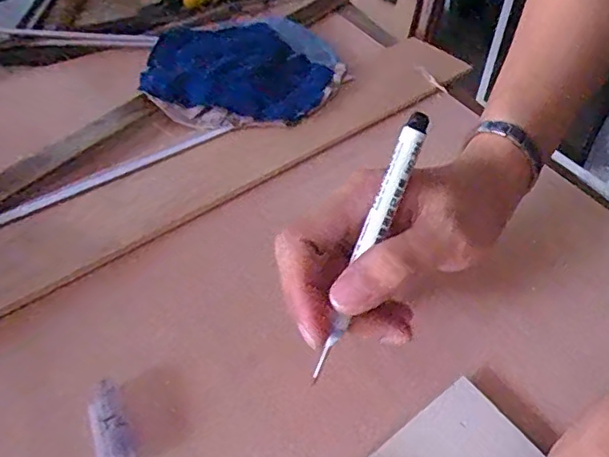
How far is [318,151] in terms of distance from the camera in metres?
0.422

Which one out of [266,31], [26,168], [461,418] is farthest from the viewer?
[266,31]

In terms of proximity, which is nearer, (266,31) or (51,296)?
(51,296)

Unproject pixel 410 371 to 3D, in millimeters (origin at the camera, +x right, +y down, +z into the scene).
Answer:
(57, 75, 296)

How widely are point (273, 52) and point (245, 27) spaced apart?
5.3 cm

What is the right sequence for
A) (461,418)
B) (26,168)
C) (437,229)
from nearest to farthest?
(437,229), (461,418), (26,168)

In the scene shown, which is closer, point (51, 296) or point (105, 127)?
point (51, 296)

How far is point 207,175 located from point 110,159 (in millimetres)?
66

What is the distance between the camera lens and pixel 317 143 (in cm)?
42.5

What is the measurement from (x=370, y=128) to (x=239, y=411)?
9.28 inches

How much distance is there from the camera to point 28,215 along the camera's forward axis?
1.291 feet

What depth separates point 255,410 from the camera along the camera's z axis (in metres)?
0.299

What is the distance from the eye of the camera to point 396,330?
10.43 inches

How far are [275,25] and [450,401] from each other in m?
0.410

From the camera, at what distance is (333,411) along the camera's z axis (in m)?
0.291

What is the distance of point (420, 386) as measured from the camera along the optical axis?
290mm

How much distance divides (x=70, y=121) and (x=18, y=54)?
0.214 ft

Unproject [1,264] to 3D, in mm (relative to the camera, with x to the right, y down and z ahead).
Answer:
(-168, 19, 373)

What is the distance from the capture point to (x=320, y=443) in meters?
0.280

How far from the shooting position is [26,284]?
0.360m

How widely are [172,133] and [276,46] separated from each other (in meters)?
0.139

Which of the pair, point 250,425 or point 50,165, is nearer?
point 250,425

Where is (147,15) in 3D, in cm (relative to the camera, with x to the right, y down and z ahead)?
(-14.2, -20.2, 56.2)
